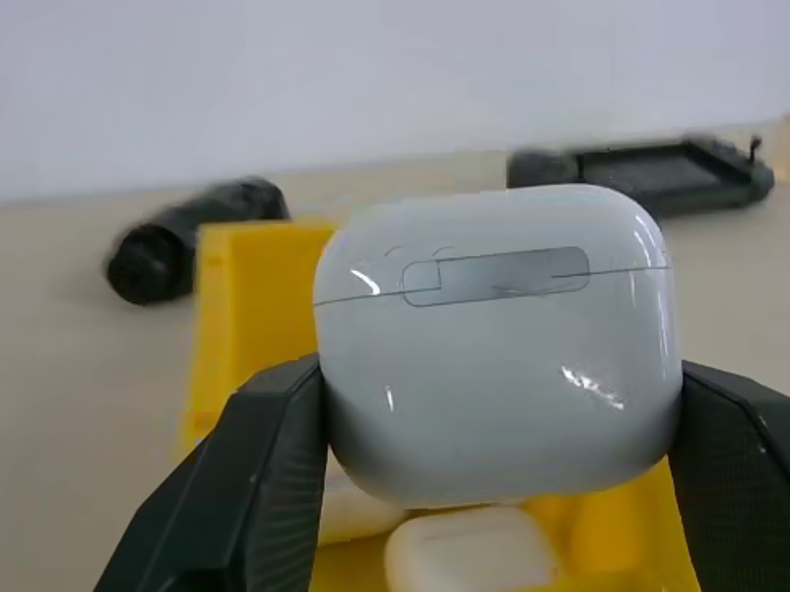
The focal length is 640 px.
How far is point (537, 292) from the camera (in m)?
0.09
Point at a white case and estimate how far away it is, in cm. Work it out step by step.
Location: (495, 344)
Opposite edges: (319, 363), (674, 328)
Span in the image = √((674 − 319)² + (363 − 328)²) = 357 px
Actual span ≈ 5.1 cm
Distance from the camera = focal length × actual span ÷ span in the image = 640 × 5.1 ÷ 357 = 9.1 cm
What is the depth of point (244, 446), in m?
0.07
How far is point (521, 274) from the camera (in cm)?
9.0
